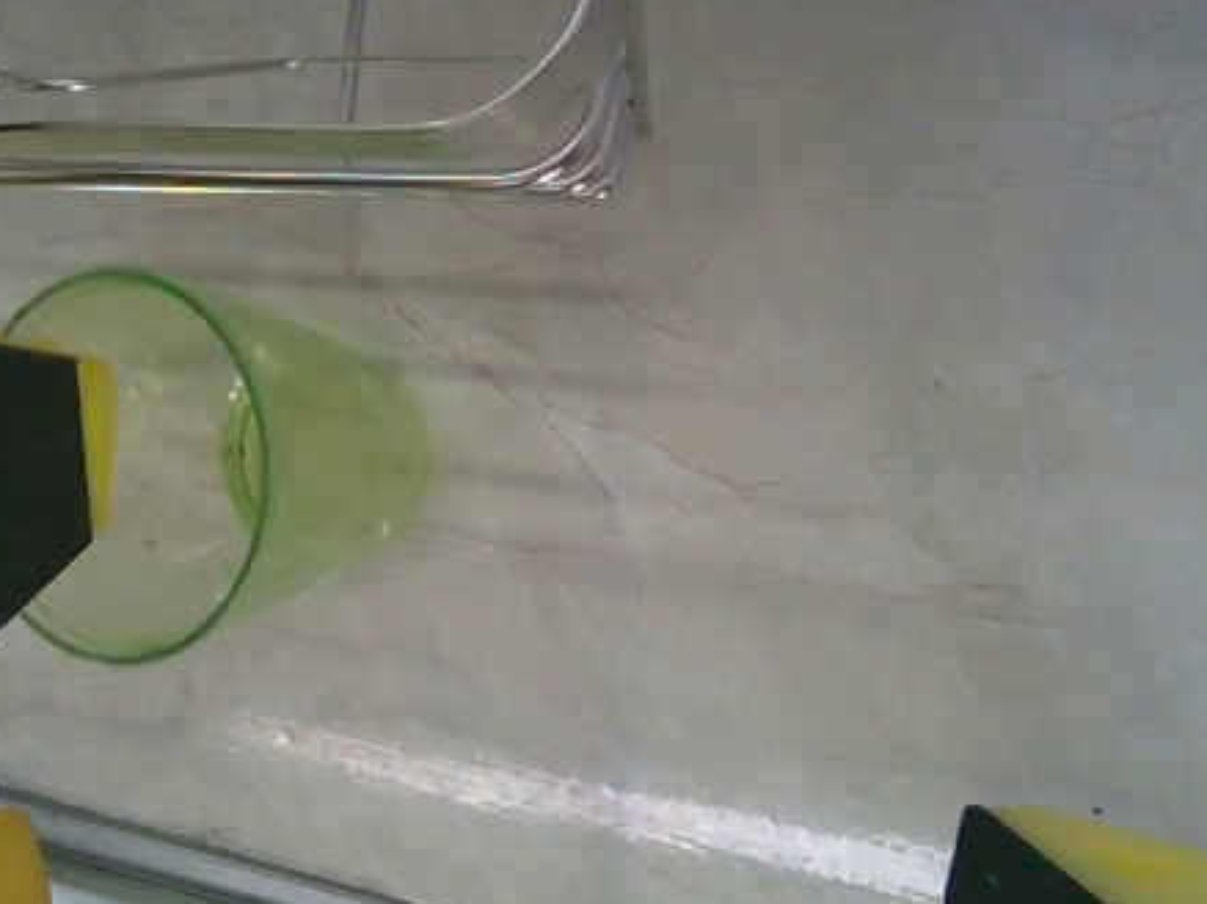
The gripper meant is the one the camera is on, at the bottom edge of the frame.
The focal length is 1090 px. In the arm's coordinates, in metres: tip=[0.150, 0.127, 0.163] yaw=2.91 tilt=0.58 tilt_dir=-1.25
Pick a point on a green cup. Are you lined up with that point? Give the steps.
Green cup: pixel (205, 467)
Where the gripper would land: (723, 629)
Offset right in the image ≈ -0.133 m
Offset up in the image ≈ 0.038 m
Image right, in the arm's axes = (cos(yaw), sin(yaw)) = (cos(2.91), sin(2.91)) = (-0.973, 0.230)
Image up, in the arm's axes = (-sin(yaw), cos(yaw)) = (-0.230, -0.973)
Move = offset right × image right + offset up × image up = -0.133 × (-0.973, 0.230) + 0.038 × (-0.230, -0.973) = (0.121, -0.068) m
New position = tip + move = (0.150, 0.127) + (0.121, -0.068) = (0.271, 0.059) m
Length of the move = √(0.121² + (-0.068)²) = 0.139 m
Lined up (within 0.02 m)? 0.139 ≥ 0.02, so no
